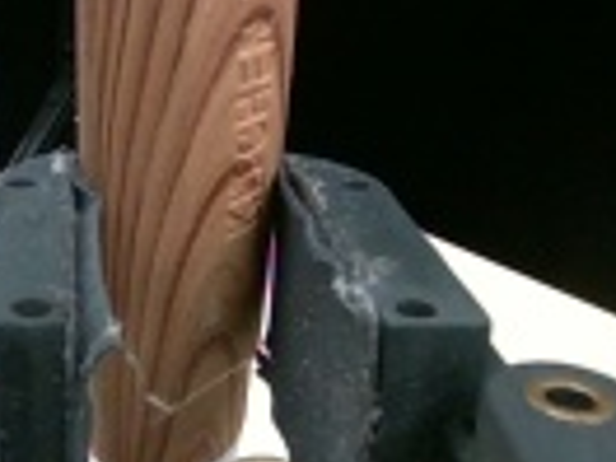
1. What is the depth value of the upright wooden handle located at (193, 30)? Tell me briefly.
Close to 9.0 cm.
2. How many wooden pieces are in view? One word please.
One
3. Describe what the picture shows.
A brown wooden piece with strong grain and lettering pressed into it stands upright between two dark, worn gripper jaws, with a white surface and a black background behind.
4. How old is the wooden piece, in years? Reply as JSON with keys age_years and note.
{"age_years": null, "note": "can't tell its age from the photo"}
